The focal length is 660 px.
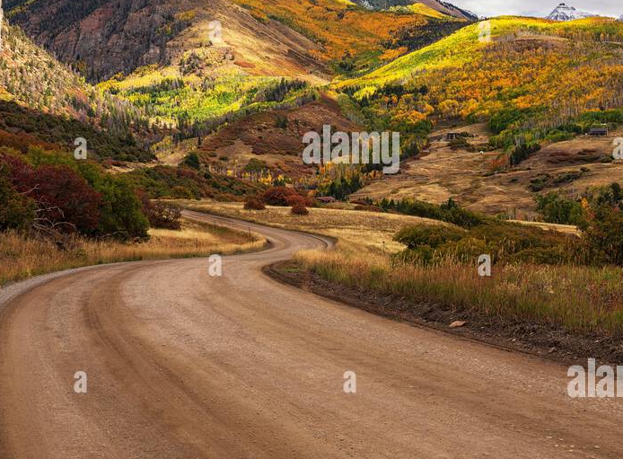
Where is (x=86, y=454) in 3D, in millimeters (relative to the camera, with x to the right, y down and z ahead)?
(-2046, 2048, 6339)

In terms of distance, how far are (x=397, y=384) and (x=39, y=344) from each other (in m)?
6.14

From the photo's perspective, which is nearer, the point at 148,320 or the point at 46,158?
the point at 148,320

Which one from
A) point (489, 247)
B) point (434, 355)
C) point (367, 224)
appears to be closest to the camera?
point (434, 355)

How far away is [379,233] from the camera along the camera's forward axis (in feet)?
200

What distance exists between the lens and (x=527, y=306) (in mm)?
10985

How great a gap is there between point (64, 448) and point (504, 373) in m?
5.20

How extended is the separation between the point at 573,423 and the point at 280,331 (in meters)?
5.92

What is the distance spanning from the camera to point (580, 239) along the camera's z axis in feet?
62.3

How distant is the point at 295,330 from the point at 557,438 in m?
6.02

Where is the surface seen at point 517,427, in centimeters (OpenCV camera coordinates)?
(205, 195, 655)

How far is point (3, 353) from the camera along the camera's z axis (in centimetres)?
1046

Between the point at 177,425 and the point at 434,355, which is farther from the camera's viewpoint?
the point at 434,355

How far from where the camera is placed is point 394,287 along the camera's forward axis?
14.4 m

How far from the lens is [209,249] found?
42.7 meters

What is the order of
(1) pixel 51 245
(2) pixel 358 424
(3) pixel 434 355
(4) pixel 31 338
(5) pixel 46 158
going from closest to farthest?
(2) pixel 358 424 < (3) pixel 434 355 < (4) pixel 31 338 < (1) pixel 51 245 < (5) pixel 46 158

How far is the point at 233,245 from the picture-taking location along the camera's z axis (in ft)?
154

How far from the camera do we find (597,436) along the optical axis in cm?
620

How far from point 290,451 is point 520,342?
5.20 m

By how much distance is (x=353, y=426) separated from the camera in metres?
6.77

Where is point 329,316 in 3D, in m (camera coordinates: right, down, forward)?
(0.38, 1.66, 12.85)

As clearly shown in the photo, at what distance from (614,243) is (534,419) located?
12069mm

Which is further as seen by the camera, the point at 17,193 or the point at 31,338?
the point at 17,193
